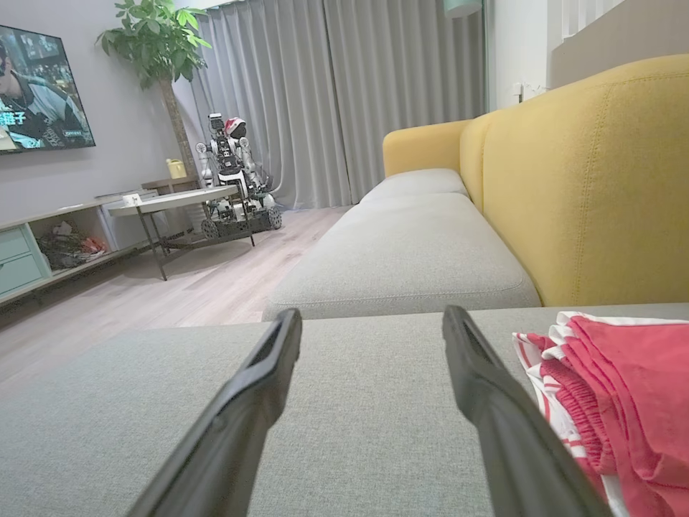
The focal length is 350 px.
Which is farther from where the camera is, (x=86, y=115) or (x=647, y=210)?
(x=86, y=115)

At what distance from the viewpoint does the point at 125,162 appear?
2.686 m

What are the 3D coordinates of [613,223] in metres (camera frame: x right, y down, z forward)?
(0.376, -0.048, 0.466)

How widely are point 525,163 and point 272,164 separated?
9.899 ft

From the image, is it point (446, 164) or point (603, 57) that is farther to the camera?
point (446, 164)

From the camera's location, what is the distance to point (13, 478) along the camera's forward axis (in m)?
0.331

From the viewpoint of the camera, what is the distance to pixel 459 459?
0.257 meters

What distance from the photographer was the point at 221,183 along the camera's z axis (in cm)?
262.5

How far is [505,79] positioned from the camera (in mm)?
2079

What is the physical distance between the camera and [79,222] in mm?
2217

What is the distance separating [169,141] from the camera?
308.2 cm

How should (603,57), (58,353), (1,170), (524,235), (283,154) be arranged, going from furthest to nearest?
(283,154), (1,170), (58,353), (603,57), (524,235)

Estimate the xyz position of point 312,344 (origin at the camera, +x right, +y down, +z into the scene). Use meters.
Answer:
(-0.040, 0.110, 0.453)

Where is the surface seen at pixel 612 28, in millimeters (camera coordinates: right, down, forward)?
(701, -604, 858)

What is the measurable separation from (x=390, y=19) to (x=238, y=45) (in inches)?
54.91

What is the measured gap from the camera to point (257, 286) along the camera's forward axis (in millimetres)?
1711

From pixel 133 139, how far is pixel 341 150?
5.452 feet

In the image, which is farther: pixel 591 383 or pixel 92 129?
pixel 92 129

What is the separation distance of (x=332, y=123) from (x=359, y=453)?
3240mm

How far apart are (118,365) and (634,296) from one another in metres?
0.748

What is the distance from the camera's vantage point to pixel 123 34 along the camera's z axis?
2.728 metres

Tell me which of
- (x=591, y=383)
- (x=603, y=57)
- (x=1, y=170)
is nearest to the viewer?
(x=591, y=383)

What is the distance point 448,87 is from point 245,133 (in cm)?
174.5
